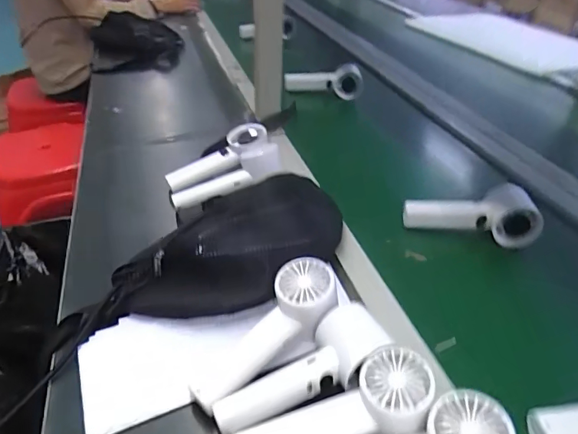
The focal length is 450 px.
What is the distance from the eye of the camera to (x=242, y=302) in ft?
1.44

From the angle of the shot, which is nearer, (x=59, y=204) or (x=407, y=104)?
(x=407, y=104)

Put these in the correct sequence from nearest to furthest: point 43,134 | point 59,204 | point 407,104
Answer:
point 407,104, point 59,204, point 43,134

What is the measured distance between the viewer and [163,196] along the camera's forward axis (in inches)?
30.28

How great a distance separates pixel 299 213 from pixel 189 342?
0.18 metres

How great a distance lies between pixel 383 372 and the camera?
1.101 ft

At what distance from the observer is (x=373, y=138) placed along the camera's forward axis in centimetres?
110.1

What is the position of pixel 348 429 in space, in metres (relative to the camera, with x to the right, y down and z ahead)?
(0.044, 0.158, 0.332)

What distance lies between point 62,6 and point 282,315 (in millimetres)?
1438

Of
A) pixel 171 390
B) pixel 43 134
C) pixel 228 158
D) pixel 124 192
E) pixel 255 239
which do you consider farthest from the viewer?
pixel 43 134

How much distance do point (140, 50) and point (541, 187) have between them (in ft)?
3.35

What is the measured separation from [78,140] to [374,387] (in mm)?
1317

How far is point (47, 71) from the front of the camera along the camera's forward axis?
157.9 centimetres

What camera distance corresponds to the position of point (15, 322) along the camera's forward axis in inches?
28.16

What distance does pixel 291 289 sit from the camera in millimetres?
398

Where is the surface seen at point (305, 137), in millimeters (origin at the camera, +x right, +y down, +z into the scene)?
(40, -197, 1098)

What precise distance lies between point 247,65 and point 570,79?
857 millimetres

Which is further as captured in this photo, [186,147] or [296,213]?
[186,147]

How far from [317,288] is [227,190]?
24.2 cm

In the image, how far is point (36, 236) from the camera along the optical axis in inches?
32.12

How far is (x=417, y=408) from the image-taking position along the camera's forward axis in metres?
0.31

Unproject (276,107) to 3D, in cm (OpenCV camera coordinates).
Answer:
(-2.2, -20.1, 81.7)
